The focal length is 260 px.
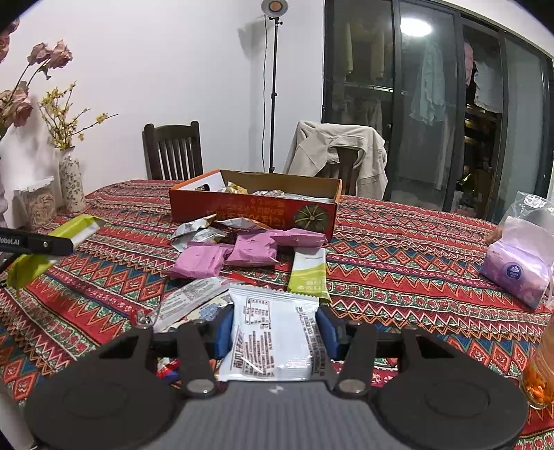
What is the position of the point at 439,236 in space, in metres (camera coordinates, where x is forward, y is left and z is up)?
(0.486, -0.354, 0.030)

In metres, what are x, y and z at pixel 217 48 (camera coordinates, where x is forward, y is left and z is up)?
(1.227, 0.383, 1.281)

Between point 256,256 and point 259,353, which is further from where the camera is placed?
point 256,256

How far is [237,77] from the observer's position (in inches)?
61.72

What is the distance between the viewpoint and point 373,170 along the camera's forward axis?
1225mm

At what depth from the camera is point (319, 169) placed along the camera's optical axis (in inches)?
51.49

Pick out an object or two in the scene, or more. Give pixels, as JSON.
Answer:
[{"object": "lilac tissue pack", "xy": [516, 270]}]

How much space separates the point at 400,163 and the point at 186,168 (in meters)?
1.91

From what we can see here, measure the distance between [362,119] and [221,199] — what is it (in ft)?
6.35

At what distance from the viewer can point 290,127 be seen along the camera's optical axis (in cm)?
184.2

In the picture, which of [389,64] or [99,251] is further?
[389,64]

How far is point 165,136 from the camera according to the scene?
1.01 m

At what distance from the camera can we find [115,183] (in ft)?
2.75

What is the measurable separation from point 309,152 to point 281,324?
130.5 cm

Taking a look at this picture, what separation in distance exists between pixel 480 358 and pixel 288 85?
204.8 cm

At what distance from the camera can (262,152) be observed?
200.7 cm

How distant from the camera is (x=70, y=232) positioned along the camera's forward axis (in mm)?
208

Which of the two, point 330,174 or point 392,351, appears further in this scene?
point 330,174
